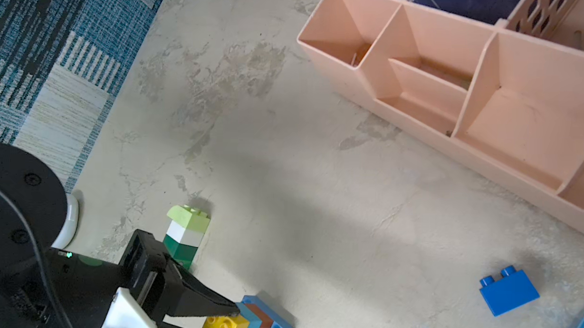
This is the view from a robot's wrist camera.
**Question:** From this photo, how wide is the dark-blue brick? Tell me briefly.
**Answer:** That'd be about 3.3 cm.

